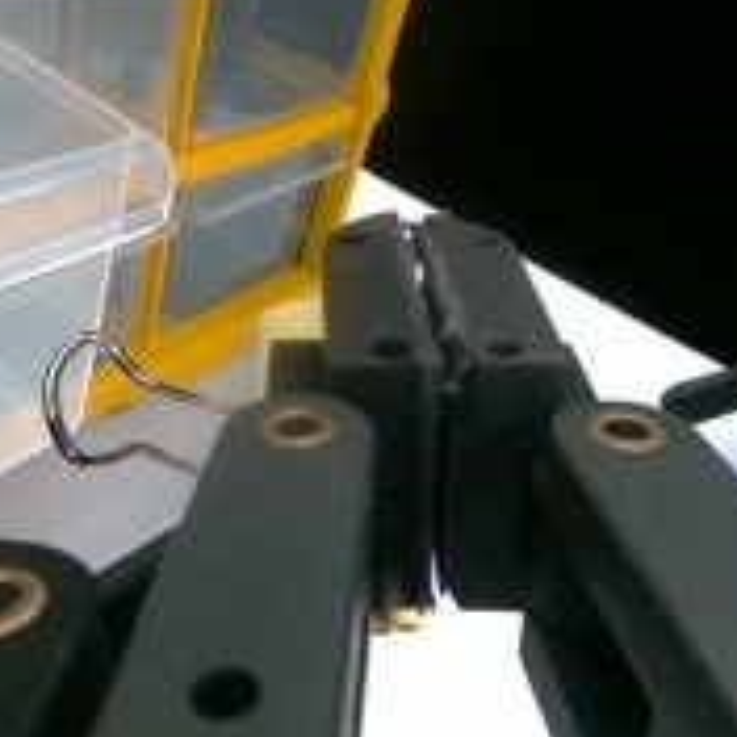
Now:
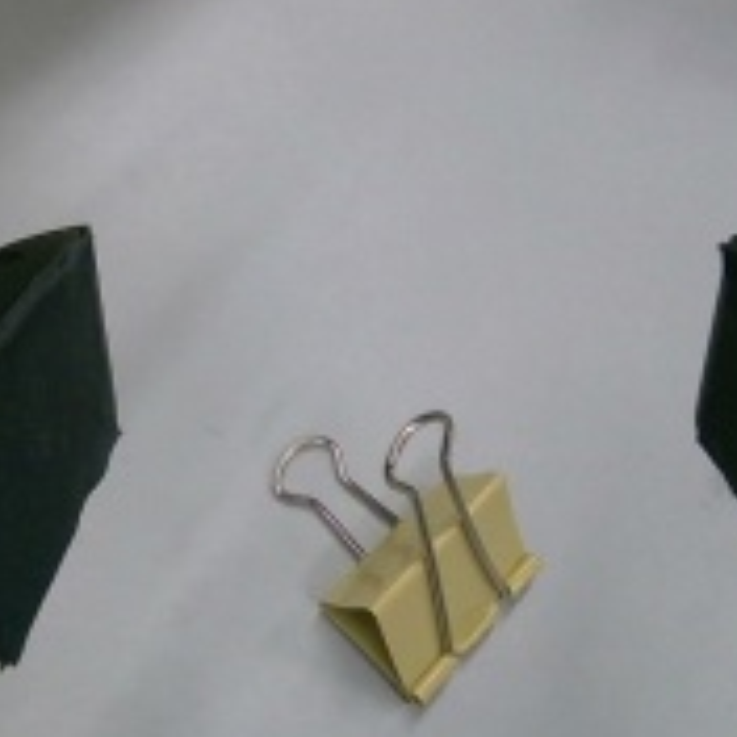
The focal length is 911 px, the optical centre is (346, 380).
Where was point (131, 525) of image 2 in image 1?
out of view
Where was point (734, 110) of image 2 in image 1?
hidden
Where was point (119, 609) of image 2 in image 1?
out of view
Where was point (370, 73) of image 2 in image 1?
hidden
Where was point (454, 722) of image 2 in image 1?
out of view
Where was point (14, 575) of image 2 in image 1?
on the gripper
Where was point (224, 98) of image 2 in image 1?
hidden
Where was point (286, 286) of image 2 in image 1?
out of view
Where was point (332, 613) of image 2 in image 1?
out of view
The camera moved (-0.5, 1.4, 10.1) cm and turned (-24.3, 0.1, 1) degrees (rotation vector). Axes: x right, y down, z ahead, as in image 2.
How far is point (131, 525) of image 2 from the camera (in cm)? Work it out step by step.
Same point in image 1: out of view, so can't triangulate
Depth: about 18.4 cm
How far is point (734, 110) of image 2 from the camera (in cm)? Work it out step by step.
Same point in image 1: hidden, so can't triangulate
Depth: about 29.9 cm
